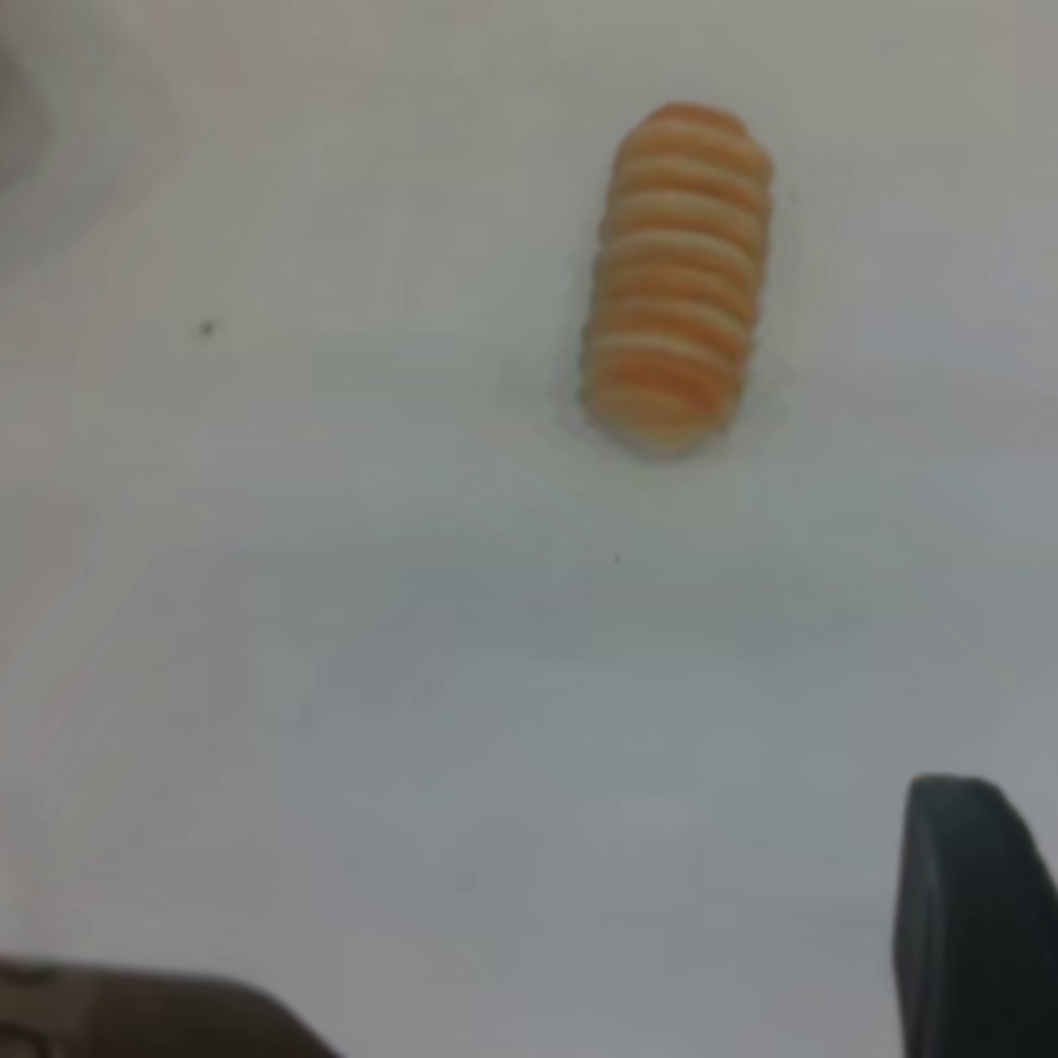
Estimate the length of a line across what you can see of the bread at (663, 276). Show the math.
Physical size ≈ 6.2 cm
Opposite edges: (593, 265), (760, 292)
Apparent size = √((760 − 593)² + (292 − 265)²) = 169 px
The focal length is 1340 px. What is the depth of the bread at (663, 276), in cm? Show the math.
Distance from the camera = focal length × physical size ÷ apparent size = 1340 × 6.2 ÷ 169 = 49.2 cm
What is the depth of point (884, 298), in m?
0.52
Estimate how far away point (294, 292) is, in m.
0.54
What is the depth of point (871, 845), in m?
0.43
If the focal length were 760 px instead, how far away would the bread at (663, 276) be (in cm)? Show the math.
Distance from the camera = focal length × physical size ÷ apparent size = 760 × 6.2 ÷ 169 = 27.9 cm
